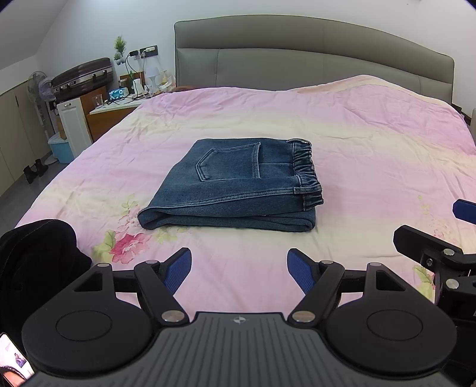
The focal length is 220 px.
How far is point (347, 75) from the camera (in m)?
1.005
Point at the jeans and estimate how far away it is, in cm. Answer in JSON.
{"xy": [252, 183], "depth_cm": 32.6}
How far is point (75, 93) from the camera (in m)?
1.259
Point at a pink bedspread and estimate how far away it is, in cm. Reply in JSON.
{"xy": [394, 153], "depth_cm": 51.5}
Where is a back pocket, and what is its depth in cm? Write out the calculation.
Location: (238, 161)
Edges: (196, 164), (257, 160)
Apparent size = √((257 - 196)² + (164 - 160)²) = 61 px
True size ≈ 11.5 cm
Depth = focal length × true size / apparent size = 220 × 11.5 / 61 = 41.5 cm
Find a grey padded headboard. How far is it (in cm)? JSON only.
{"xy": [252, 51], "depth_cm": 108.5}
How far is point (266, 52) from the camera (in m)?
1.065
